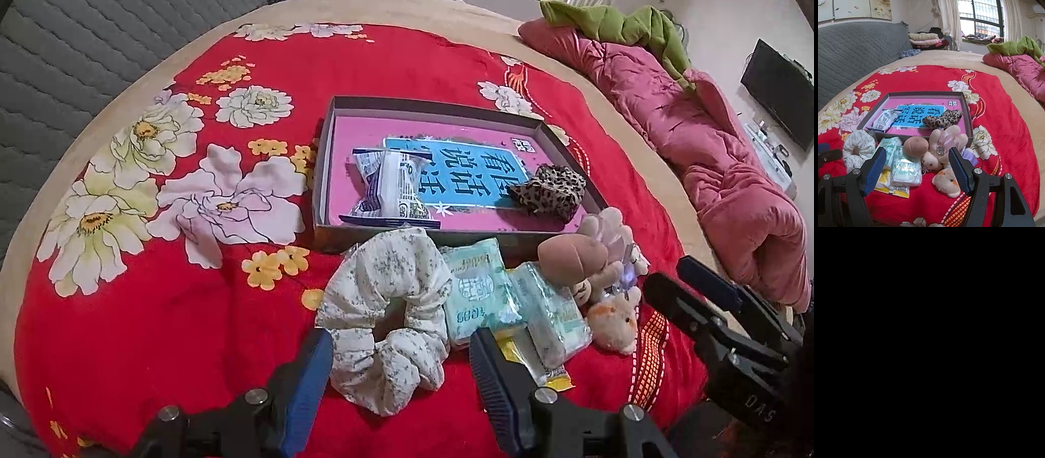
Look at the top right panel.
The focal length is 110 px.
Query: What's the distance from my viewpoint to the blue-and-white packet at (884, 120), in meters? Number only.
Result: 0.278
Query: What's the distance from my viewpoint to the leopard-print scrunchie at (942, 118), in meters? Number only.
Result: 0.245
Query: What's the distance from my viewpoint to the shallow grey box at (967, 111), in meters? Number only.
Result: 0.315
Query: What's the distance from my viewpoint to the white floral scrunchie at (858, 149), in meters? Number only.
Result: 0.195
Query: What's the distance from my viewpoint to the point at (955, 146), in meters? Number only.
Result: 0.186
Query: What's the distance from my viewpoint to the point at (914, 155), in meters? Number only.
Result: 0.181
